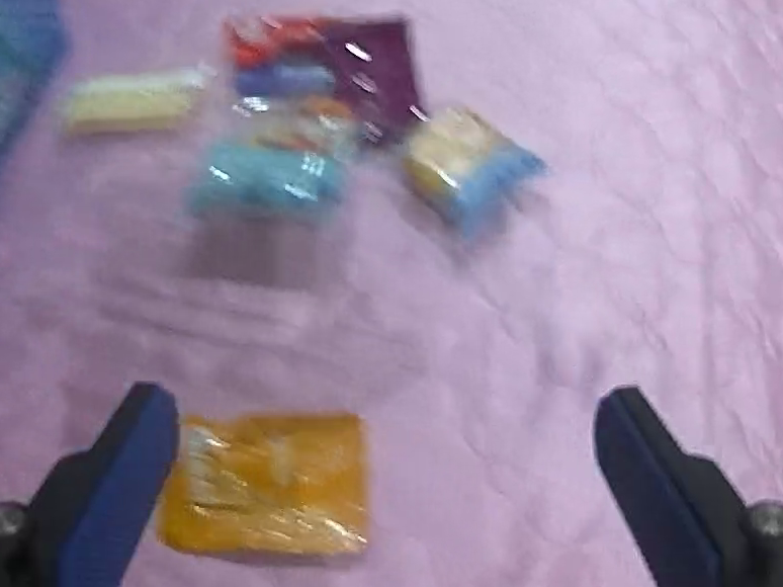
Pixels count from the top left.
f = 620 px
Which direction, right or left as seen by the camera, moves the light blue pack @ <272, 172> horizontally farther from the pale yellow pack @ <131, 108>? right
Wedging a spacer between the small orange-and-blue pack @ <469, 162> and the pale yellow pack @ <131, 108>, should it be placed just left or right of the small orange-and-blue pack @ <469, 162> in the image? left
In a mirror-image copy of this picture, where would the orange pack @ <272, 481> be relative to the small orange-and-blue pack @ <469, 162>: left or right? right
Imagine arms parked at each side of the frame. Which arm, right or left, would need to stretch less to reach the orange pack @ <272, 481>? left
